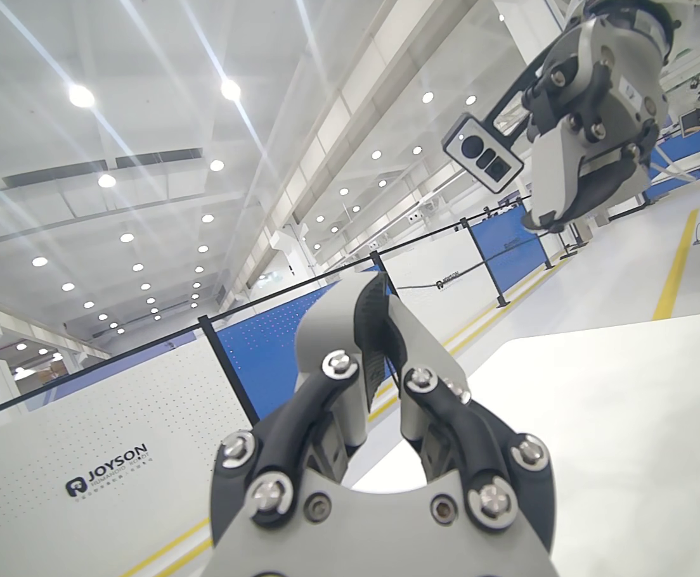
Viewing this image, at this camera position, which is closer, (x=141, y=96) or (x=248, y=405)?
(x=248, y=405)

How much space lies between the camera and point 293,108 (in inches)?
201.52

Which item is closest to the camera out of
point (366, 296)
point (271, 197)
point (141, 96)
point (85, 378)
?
point (366, 296)

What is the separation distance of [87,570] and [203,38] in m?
4.82

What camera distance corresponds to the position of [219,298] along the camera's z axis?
320.52 inches

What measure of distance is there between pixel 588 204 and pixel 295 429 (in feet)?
0.77

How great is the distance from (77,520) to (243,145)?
17.695 ft

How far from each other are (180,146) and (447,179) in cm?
484.7

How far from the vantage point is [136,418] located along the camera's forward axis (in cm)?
173.0

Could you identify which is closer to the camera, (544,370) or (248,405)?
(544,370)

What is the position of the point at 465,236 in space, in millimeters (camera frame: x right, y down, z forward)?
(1342, -610, 3456)

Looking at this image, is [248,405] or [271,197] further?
[271,197]

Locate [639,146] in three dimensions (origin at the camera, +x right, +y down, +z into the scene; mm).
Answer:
(192, -96, 177)

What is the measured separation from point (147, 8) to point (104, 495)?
4171 millimetres

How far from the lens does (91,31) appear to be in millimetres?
2988

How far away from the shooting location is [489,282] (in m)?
3.52

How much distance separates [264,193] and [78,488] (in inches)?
228.43

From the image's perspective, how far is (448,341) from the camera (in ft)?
9.81

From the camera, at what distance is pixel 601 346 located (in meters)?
0.49

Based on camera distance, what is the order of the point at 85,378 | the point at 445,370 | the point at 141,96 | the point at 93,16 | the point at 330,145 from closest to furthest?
the point at 445,370
the point at 85,378
the point at 93,16
the point at 141,96
the point at 330,145

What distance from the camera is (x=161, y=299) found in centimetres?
726.7

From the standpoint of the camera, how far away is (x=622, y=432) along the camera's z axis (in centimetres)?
30.4

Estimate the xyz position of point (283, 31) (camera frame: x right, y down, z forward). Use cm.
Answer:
(-89.0, -339.3, 402.1)
